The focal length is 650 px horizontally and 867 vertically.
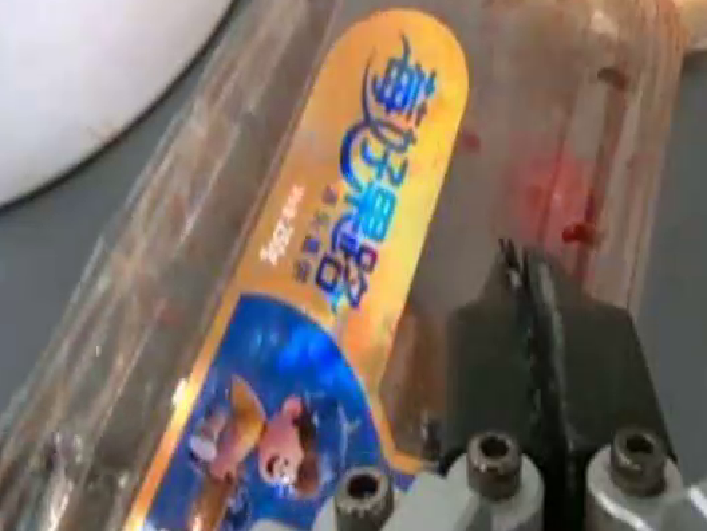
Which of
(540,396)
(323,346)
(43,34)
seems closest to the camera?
(540,396)

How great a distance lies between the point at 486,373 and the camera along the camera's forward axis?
10.4 cm

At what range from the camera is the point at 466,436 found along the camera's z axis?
3.73 inches

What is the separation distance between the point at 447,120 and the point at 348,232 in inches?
1.19

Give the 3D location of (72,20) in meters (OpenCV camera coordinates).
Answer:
(-0.082, -0.055, 0.213)

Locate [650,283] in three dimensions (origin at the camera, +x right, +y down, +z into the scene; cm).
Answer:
(7.0, 0.3, 14.4)

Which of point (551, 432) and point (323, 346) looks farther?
point (323, 346)

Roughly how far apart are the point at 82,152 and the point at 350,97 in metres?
0.120

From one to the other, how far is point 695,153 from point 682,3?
1.18 inches

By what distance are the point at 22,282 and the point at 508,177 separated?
0.156m

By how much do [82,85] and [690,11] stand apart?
0.602 ft

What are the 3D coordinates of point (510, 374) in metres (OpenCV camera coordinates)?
(0.026, 0.013, 0.104)

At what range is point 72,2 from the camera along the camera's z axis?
0.691 feet

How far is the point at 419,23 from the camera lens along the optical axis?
158mm

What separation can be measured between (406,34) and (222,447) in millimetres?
82

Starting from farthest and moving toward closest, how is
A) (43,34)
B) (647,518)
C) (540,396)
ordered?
1. (43,34)
2. (540,396)
3. (647,518)

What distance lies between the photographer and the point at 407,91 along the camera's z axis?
0.151 m

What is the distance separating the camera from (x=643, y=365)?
101mm

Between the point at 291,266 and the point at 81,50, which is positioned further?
the point at 81,50

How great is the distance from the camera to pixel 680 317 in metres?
0.137

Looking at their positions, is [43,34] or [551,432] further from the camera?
[43,34]

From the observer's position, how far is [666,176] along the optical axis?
0.156 m

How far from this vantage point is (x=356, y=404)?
0.129 metres
